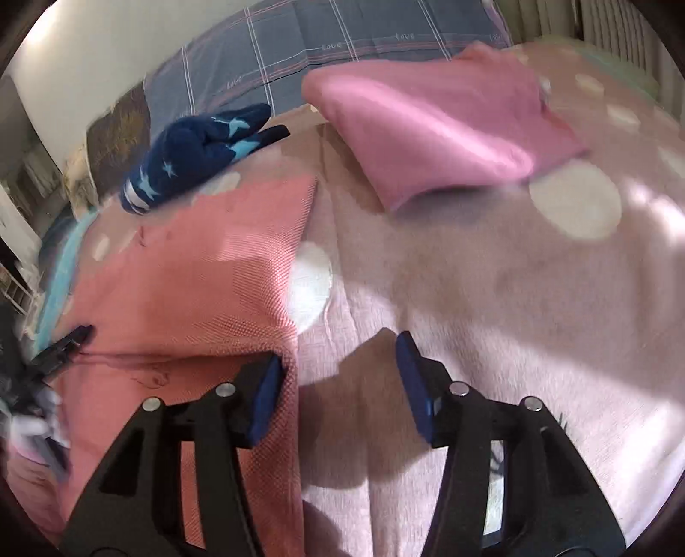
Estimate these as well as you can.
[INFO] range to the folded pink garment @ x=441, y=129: 15 centimeters
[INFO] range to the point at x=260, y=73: 66 centimeters
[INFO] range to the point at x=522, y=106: 14 centimeters
